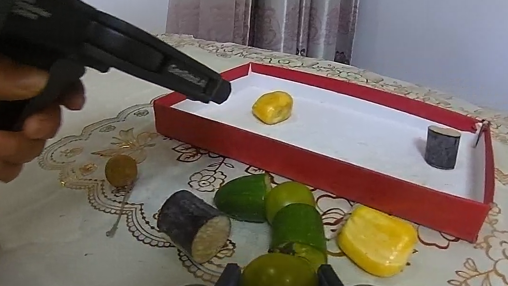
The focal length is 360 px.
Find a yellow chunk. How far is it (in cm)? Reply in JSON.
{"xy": [378, 241], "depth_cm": 21.1}
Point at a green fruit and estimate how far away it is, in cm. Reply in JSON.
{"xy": [279, 284], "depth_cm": 12.5}
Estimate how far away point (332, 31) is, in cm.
112.0
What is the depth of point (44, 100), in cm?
14.5
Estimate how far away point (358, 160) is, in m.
0.330
